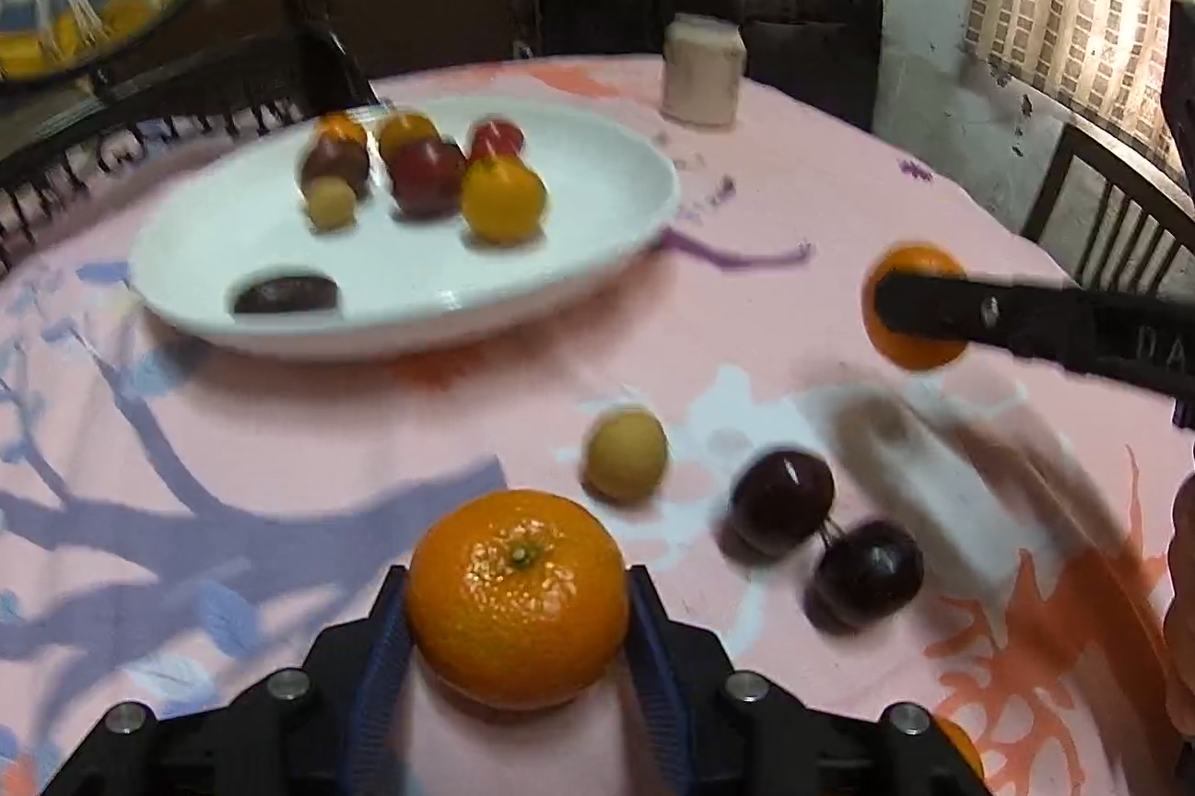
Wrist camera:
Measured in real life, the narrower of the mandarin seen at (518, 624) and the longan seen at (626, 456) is the longan.
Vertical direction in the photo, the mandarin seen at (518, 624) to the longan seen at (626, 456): up.
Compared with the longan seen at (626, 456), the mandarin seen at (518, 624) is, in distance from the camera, closer.
